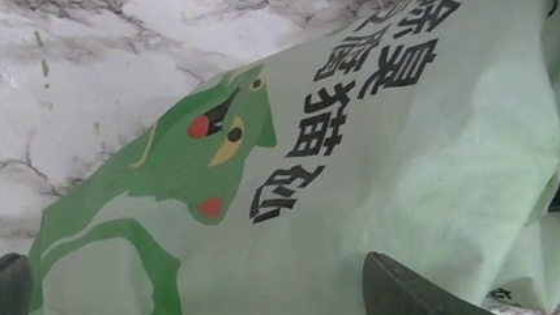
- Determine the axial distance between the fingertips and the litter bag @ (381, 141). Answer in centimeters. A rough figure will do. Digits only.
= 3
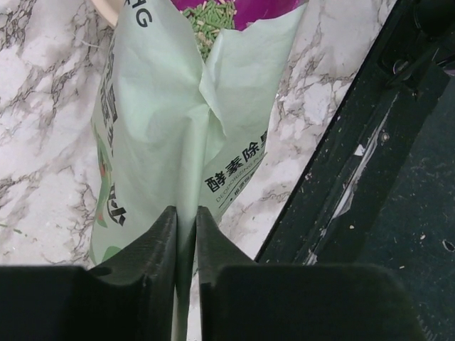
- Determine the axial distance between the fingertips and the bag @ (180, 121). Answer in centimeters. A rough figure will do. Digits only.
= 3
